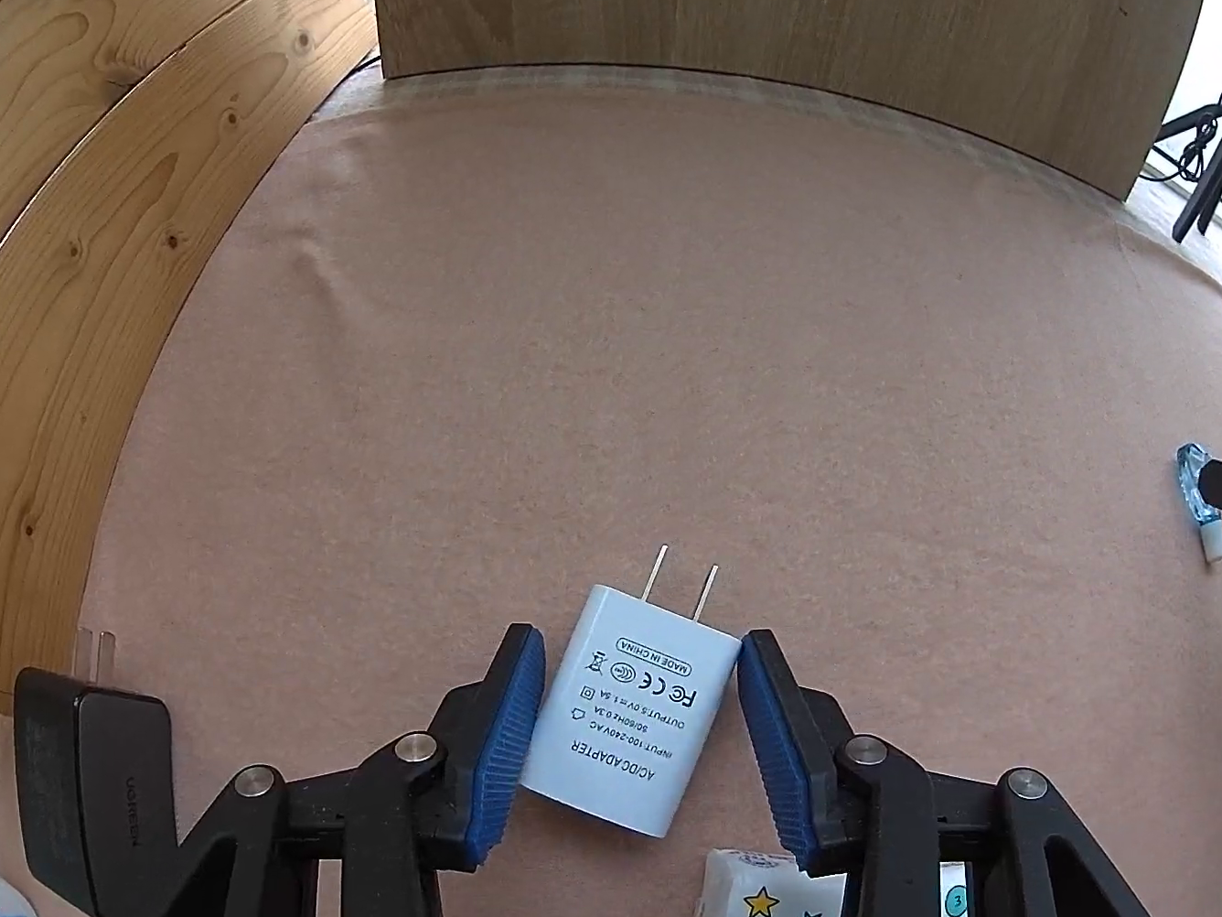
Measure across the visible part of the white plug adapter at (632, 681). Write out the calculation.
True size ≈ 3.3 cm
Opposite edges: (564, 654), (713, 715)
Size in the image = √((713 - 564)² + (715 - 654)²) = 161 px
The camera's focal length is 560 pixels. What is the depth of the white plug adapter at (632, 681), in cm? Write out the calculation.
Distance = focal length · true size / size in the image = 560 · 3.3 / 161 = 11.5 cm
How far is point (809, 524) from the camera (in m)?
0.150
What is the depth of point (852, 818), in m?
0.066
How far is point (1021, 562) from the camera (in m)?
0.150
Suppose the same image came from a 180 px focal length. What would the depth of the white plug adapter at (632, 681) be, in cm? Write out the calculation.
Distance = focal length · true size / size in the image = 180 · 3.3 / 161 = 3.7 cm
